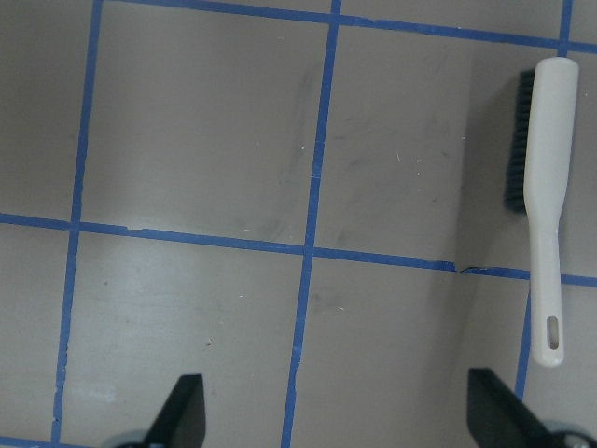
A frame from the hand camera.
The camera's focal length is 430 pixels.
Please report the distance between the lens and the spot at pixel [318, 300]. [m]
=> 0.452 metres
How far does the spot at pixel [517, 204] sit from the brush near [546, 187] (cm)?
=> 5.2 centimetres
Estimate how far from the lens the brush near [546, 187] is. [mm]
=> 396 millimetres
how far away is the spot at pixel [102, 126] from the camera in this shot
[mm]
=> 445 millimetres
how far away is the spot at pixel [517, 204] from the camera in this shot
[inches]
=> 17.6 inches
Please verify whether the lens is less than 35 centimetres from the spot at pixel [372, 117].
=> no
